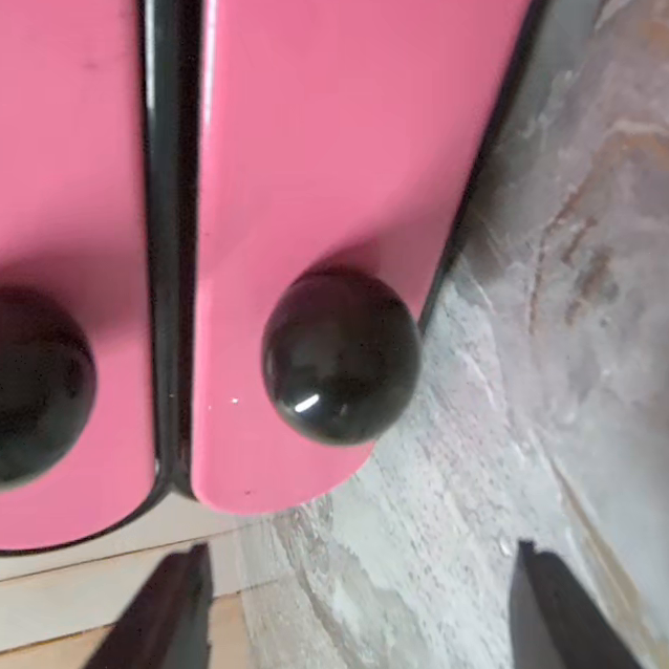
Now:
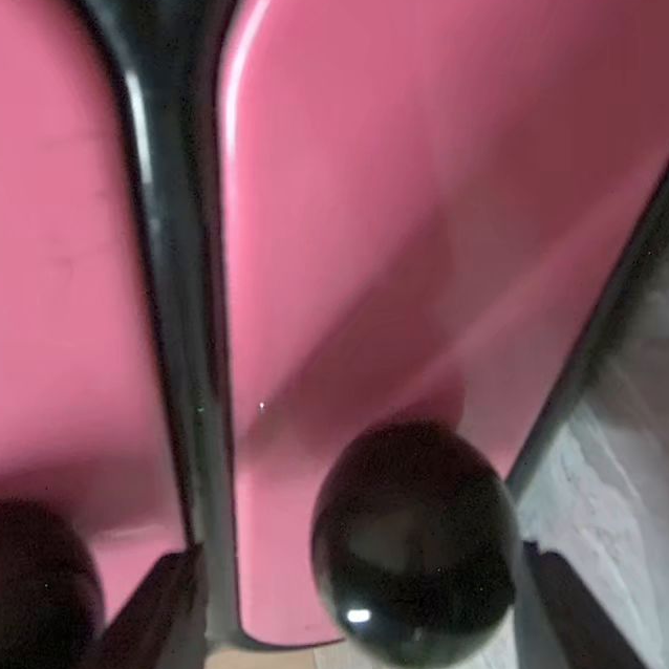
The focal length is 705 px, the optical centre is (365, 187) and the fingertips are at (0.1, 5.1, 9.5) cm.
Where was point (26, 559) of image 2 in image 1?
[44, 324]
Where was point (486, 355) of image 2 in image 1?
[392, 213]
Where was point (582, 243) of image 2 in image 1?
[454, 122]
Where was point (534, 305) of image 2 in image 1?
[424, 172]
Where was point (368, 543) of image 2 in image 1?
[306, 354]
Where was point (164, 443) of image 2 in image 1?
[143, 242]
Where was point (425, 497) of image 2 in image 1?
[351, 316]
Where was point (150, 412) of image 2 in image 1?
[135, 212]
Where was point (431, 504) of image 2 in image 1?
[355, 322]
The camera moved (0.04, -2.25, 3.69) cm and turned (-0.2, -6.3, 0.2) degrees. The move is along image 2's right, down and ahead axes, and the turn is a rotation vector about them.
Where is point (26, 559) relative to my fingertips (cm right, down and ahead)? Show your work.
Same point in image 1: (44, 324)
Lens distortion: small
Corrected for the turn = (44, 324) rotated by (0.2, 6.3, -0.2) degrees = (134, 317)
Disparity in y = 317 − 559 = -242 px
Pixels from centre = 317 − 187 = 130 px
Depth = (focal length × move down − pixels from centre × move ahead) / disparity = (705 × (-2.25) − 130 × 3.69) / (-242) = (-1586.25 − 479.7) / (-242) = -2065.95 / (-242) = 8.5 cm
Right of the camera ≈ -4.1 cm
Down from the camera ≈ 4.2 cm
From the fingertips = (right, down, depth) − fingertips = (-4.1, 4.2, 8.5) − (0.1, 5.1, 9.5) = (-4.2, -0.9, -1.0) cm
Would closing now pinch that exact spot? maybe
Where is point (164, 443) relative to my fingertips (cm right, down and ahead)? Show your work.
Same point in image 1: (143, 242)
Lens distortion: small
Corrected for the turn = (143, 242) rotated by (0.2, 6.3, -0.2) degrees = (226, 239)
Disparity in y = 239 − 443 = -204 px
Pixels from centre = 239 − 187 = 52 px
Depth = (focal length × move down − pixels from centre × move ahead) / disparity = (705 × (-2.25) − 52 × 3.69) / (-204) = (-1586.25 − 191.88) / (-204) = -1778.13 / (-204) = 8.7 cm
Right of the camera ≈ -2.5 cm
Down from the camera ≈ 2.9 cm
From the fingertips = (right, down, depth) − fingertips = (-2.5, 2.9, 8.7) − (0.1, 5.1, 9.5) = (-2.6, -2.2, -0.8) cm
Would closing now pinch that exact spot? no
